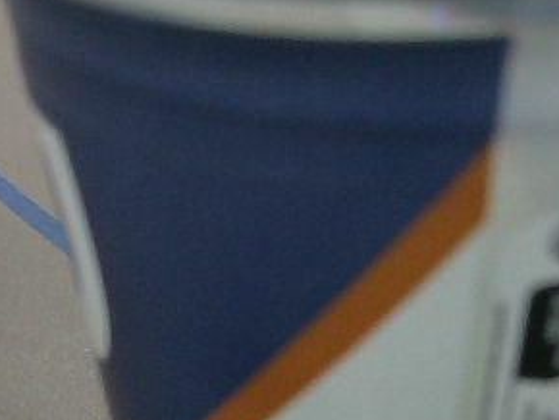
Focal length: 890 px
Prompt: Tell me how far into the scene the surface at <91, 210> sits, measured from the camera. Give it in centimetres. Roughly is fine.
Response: About 16 centimetres.

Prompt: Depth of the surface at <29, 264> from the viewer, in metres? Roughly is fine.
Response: About 0.35 metres.

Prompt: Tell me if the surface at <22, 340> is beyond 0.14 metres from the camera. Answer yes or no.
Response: Yes.

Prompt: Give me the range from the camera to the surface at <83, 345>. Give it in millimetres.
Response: About 319 millimetres.

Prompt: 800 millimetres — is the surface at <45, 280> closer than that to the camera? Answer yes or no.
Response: Yes.

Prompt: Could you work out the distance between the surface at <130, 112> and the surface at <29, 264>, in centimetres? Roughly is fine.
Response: About 22 centimetres.

